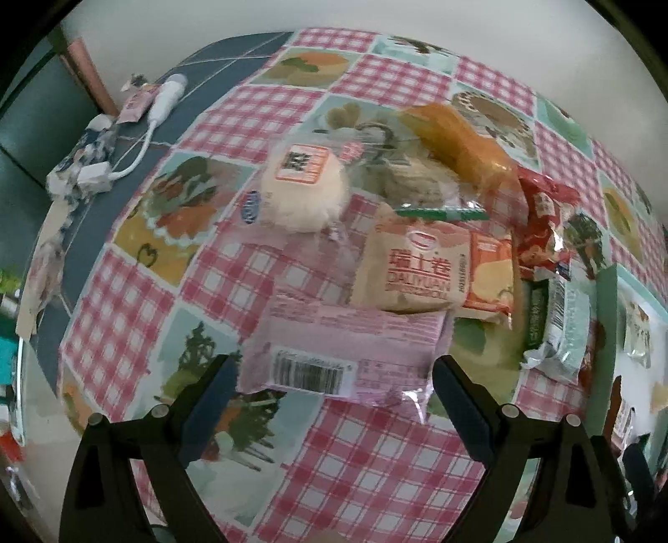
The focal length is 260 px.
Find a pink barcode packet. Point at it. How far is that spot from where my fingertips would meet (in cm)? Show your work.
Where the fingertips would meet: pixel (332, 354), depth ≈ 13.1 cm
Pink barcode packet: pixel (370, 357), depth ≈ 10.9 cm
Forward = object depth - fingertip depth = 10.9 - 13.1 = -2.2 cm
Right of the fingertips ≈ 1.6 cm
Down from the fingertips ≈ -0.4 cm
Total distance = √(forward² + right² + down²) = √((-2.2)² + 1.6² + (-0.4)²) = 2.7 cm
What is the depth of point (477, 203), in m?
0.134
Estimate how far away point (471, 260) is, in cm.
12.3
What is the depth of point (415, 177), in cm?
14.8
